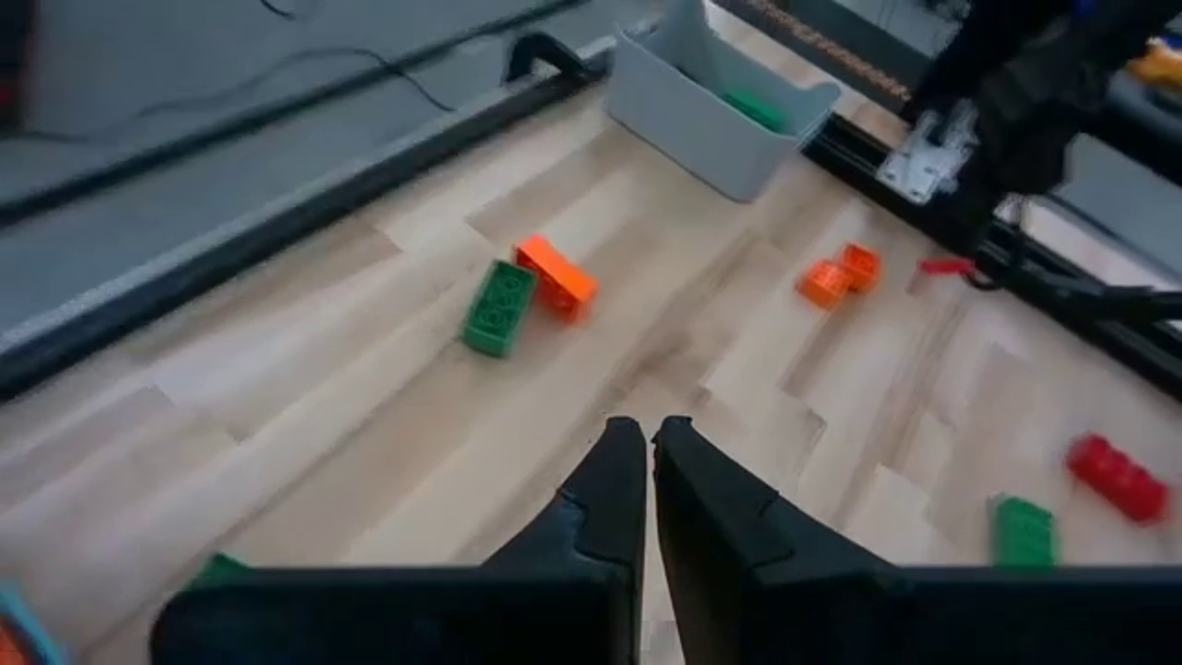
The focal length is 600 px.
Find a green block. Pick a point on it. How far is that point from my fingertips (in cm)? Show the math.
Where the fingertips would meet: at (651, 442), depth ≈ 11.0 cm
Green block: at (499, 307), depth ≈ 39.9 cm
Ahead = object depth - fingertip depth = 39.9 - 11.0 = 28.9 cm
Right of the fingertips ≈ -7.4 cm
Down from the fingertips ≈ -3.9 cm
Distance = sqrt(ahead^2 + right^2 + down^2) = sqrt(28.9^2 + (-7.4)^2 + (-3.9)^2) = 30.1 cm
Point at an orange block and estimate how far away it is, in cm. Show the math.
Pixel: (567, 287)
Edges: (515, 247), (588, 306)
Span in the image = sqrt((588 - 515)^2 + (306 - 247)^2) = 94 px
Physical span ≈ 6.6 cm
Distance from the camera = focal length * physical span / span in the image = 600 * 6.6 / 94 = 42.1 cm
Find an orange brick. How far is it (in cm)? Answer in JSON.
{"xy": [859, 259], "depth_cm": 51.4}
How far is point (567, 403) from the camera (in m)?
0.394
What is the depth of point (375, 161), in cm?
45.9
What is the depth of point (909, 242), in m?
0.581
